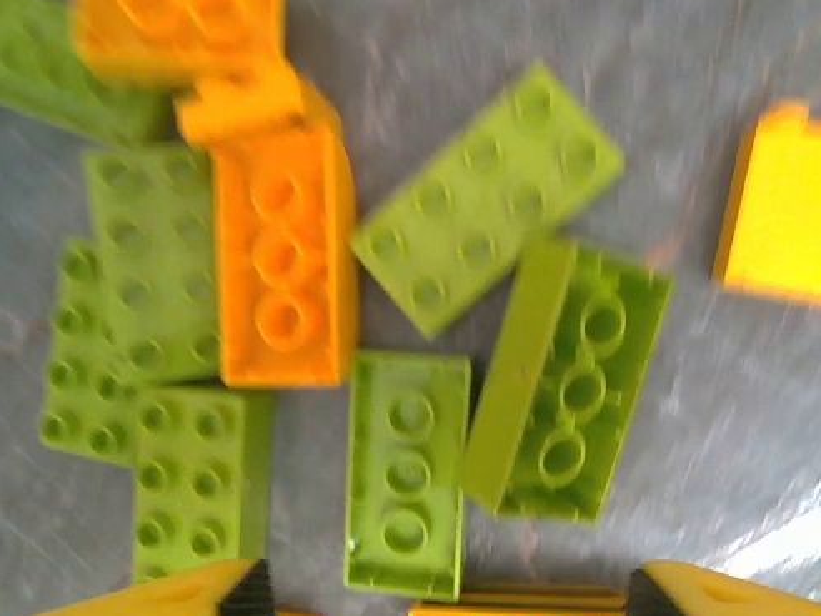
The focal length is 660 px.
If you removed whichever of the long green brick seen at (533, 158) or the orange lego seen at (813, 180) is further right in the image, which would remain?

the long green brick

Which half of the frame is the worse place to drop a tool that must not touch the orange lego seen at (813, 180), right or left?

right

